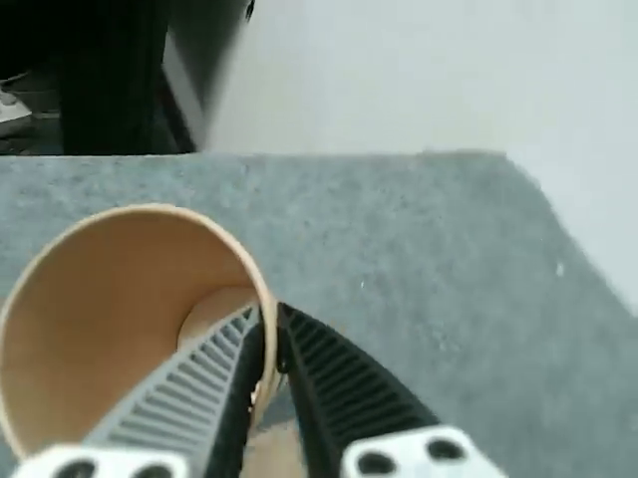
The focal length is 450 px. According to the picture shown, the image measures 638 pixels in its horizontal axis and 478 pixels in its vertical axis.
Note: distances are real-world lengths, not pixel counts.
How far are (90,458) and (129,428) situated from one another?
0.033ft

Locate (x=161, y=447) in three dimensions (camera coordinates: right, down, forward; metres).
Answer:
(-0.025, 0.036, 0.077)

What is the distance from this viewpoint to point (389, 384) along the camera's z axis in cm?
9.3

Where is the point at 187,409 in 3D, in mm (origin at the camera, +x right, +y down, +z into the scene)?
(-23, 33, 86)

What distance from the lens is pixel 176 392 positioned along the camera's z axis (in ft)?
0.29

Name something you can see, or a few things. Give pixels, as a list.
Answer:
- brown paper cup (101,300)
- white wall (399,70)

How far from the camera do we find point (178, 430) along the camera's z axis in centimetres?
8.1

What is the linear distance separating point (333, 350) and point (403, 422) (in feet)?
0.09

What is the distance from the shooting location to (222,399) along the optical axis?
8.9 cm

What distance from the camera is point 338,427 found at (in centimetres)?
8.3

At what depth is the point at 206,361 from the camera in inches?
3.82

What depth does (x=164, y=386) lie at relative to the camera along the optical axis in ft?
0.30

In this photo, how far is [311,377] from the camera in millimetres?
97
